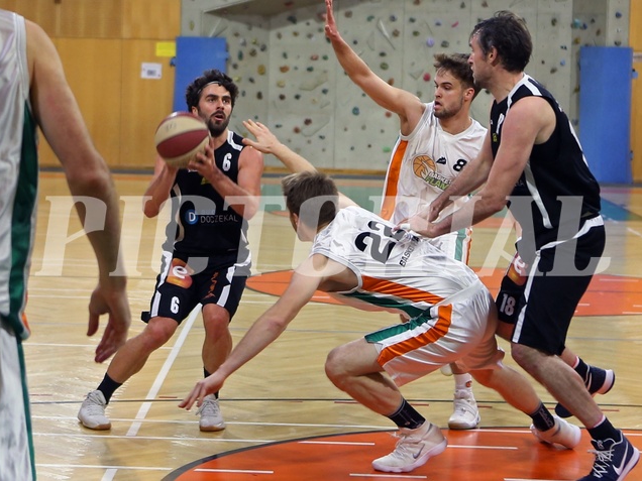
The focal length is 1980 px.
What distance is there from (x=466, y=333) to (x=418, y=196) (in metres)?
2.73

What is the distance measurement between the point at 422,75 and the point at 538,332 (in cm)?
3275

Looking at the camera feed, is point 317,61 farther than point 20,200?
Yes

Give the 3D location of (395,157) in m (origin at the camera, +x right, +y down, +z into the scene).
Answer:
(0.44, -0.49, 11.66)

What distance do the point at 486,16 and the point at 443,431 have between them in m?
32.0

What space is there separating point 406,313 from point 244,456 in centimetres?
98

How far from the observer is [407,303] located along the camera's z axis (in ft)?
29.1

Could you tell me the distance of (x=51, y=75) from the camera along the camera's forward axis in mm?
4240

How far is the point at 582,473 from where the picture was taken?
858 cm

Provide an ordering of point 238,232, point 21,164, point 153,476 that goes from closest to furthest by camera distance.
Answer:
point 21,164
point 153,476
point 238,232

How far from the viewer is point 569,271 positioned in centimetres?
838

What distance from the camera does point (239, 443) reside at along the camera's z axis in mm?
9290

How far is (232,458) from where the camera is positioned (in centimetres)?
877

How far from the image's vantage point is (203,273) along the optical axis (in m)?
10.3

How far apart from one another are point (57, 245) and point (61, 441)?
13.1m

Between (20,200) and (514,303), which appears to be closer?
(20,200)

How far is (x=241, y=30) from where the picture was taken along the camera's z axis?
1608 inches

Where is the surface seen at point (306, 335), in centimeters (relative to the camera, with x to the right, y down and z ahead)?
(-10, 67, 1402)

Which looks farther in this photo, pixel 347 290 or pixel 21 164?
pixel 347 290

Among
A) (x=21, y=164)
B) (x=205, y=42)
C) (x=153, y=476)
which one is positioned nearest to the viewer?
(x=21, y=164)

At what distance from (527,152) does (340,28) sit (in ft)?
107

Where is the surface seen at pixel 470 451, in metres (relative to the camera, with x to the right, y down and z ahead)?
(0.69, 0.97, 9.13)

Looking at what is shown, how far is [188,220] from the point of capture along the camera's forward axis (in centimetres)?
1050
